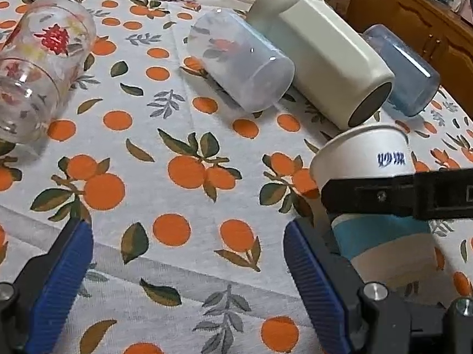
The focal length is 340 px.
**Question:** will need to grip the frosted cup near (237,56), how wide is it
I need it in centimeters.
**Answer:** 5.1cm

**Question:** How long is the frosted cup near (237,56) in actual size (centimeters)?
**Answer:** 9.5cm

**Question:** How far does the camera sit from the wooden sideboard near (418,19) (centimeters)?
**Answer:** 135.0cm

